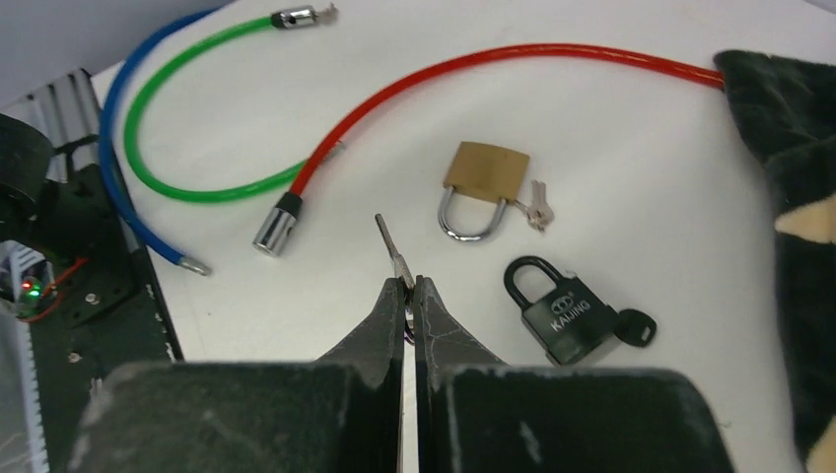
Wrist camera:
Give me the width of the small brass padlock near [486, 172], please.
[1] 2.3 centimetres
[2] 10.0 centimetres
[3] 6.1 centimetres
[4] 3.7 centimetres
[3]
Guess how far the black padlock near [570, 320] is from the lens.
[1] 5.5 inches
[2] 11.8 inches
[2]
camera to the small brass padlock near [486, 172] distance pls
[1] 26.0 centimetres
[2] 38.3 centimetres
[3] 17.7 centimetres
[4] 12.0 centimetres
[2]
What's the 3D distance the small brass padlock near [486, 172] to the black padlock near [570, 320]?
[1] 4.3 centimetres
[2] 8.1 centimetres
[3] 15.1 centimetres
[3]
